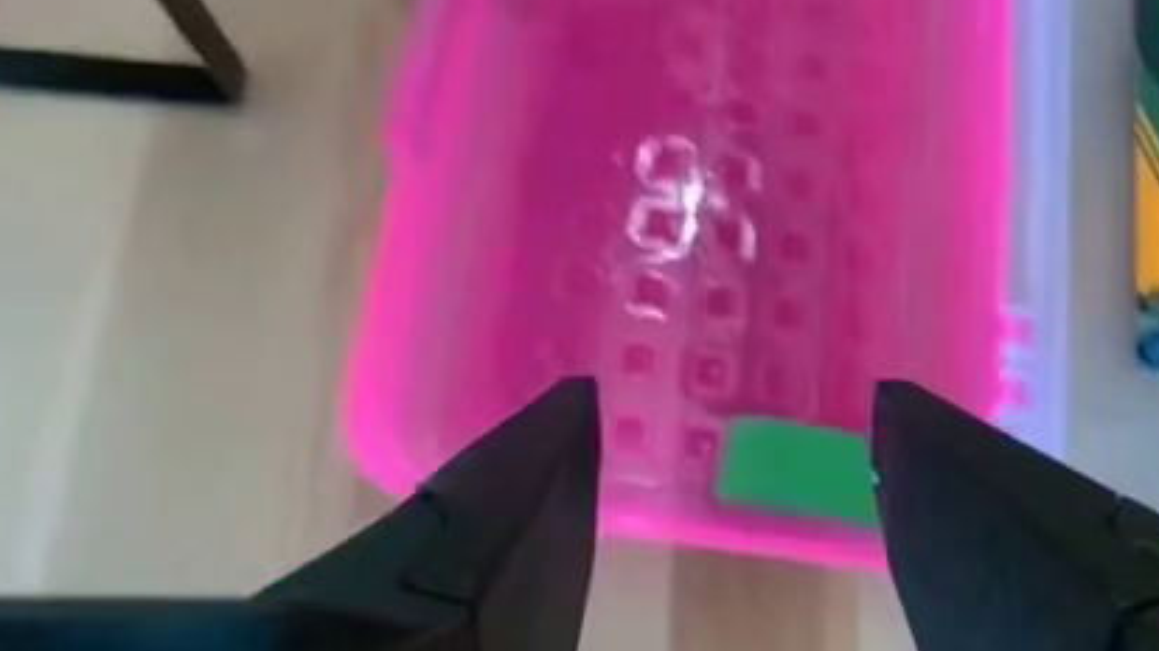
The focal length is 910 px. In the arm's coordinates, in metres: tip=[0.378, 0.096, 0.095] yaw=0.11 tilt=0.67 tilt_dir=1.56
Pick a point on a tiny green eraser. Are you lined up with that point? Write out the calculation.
Tiny green eraser: at (789, 467)
Where the gripper would land if lowered straight down: (671, 490)
Gap right in the picture ~ 0.026 m
Gap up in the picture ~ 0.005 m
Picture right, in the arm's axes = (cos(yaw), sin(yaw)) = (cos(0.11), sin(0.11)) = (0.994, 0.110)
Picture up, in the arm's axes = (-sin(yaw), cos(yaw)) = (-0.110, 0.994)
Move = gap right * picture right + gap up * picture up = 0.026 * (0.994, 0.110) + 0.005 * (-0.110, 0.994) = (0.025, 0.008) m
Target = tip + move = (0.378, 0.096) + (0.025, 0.008) = (0.403, 0.104) m
Distance to move = sqrt(0.025**2 + 0.008**2) = 0.026 m
Lined up (within 0.02 m)? 0.026 >= 0.02, so no
